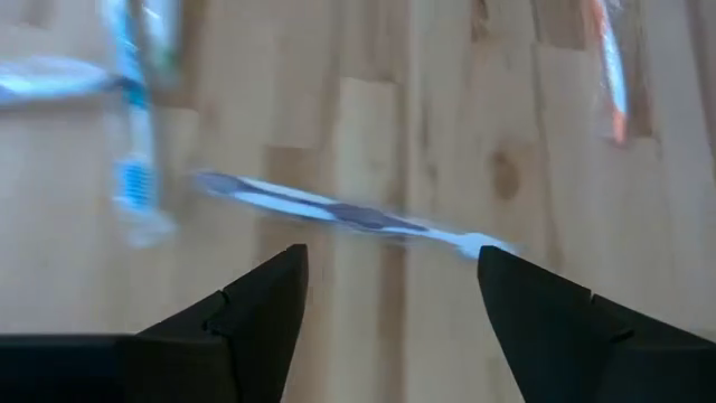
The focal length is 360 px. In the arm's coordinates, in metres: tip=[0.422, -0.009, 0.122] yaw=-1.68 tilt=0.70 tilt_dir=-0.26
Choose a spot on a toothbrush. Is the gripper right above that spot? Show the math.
Toothbrush: pixel (276, 197)
Spot straight below the gripper: (356, 298)
Gap right in the image ≈ -0.047 m
Gap up in the image ≈ 0.055 m
Image right, in the arm's axes = (cos(yaw), sin(yaw)) = (cos(-1.68), sin(-1.68)) = (-0.109, -0.994)
Image up, in the arm's axes = (-sin(yaw), cos(yaw)) = (0.994, -0.109)
Move = gap right * image right + gap up * image up = -0.047 * (-0.109, -0.994) + 0.055 * (0.994, -0.109) = (0.060, 0.041) m
Goal = tip + move = (0.422, -0.009) + (0.060, 0.041) = (0.482, 0.032) m
Distance to move = sqrt(0.060^2 + 0.041^2) = 0.073 m
Lined up (within 0.02 m)? 0.073 >= 0.02, so no
